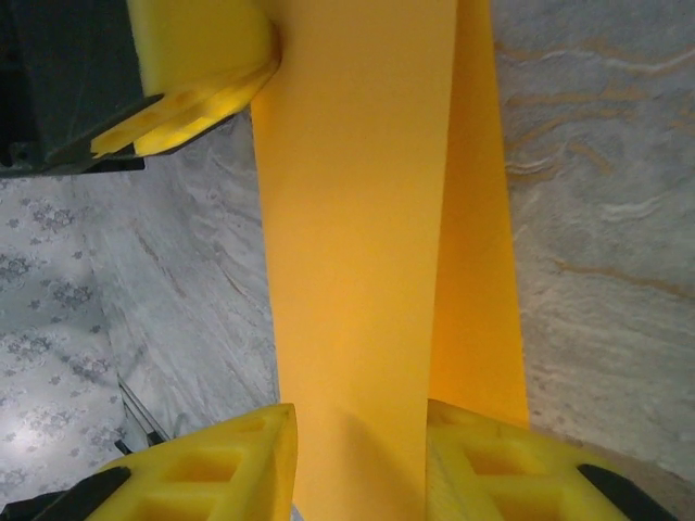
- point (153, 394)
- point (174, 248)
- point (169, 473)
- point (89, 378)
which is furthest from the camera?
point (89, 378)

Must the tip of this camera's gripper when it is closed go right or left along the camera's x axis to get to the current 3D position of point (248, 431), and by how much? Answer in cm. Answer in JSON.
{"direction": "left", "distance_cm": 1.9}

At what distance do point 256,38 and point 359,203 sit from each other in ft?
0.183

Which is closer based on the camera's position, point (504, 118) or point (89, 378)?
point (504, 118)

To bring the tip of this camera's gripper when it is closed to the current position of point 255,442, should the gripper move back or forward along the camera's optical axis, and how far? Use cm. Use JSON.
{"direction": "back", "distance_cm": 2.1}

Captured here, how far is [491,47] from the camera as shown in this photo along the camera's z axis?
8.1 cm

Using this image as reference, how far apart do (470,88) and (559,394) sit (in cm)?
6.5

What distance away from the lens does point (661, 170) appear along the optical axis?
65 mm

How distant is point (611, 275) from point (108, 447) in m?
0.776

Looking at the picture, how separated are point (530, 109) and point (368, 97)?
0.141 feet

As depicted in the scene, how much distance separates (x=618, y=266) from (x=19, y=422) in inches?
29.65

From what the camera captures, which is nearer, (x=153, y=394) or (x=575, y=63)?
(x=575, y=63)

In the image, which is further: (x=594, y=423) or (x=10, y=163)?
(x=10, y=163)

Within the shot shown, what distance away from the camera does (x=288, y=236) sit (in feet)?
0.504

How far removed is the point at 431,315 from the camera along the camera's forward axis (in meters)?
0.103

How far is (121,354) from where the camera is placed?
572 mm

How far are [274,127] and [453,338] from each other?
3.65 inches

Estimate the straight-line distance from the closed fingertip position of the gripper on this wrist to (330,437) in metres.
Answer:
0.065

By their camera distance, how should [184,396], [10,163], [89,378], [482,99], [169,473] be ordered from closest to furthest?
1. [169,473]
2. [482,99]
3. [10,163]
4. [184,396]
5. [89,378]

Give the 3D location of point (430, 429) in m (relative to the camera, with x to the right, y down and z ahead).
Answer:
(0.015, 0.030, 0.075)

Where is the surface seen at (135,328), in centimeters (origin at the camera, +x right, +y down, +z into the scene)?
(-22.5, 7.1, 44.3)

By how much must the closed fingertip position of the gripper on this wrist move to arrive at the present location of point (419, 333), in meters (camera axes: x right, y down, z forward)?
(0.017, -0.017, 0.014)

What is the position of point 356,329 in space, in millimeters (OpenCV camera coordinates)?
(2, 21, 129)

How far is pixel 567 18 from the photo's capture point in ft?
0.230

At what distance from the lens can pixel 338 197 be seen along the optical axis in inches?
4.93

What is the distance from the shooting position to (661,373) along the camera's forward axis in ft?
0.232

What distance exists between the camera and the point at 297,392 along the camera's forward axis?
0.170 metres
